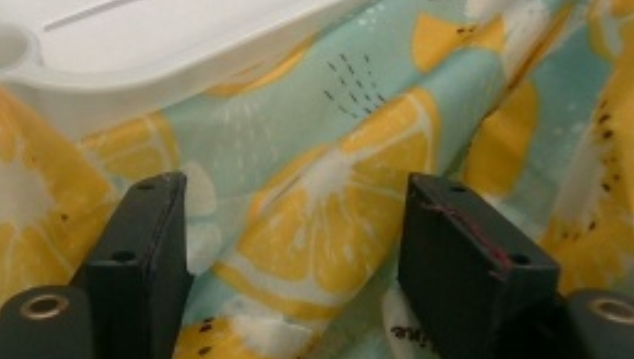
Question: Estimate the true distance between the spot at (x=178, y=229) and the spot at (x=372, y=281). Answer in m.
Answer: 0.038

Question: The spot at (x=269, y=195) nearer to the lens than the spot at (x=441, y=195)?
Answer: No.

Question: What's the depth to the spot at (x=234, y=84) in m?
Answer: 0.113

Question: I want to know how far the spot at (x=372, y=281) is from the camera. Answer in m.
Answer: 0.100

Question: What distance is the spot at (x=315, y=215) from the camera at in m?
Answer: 0.097

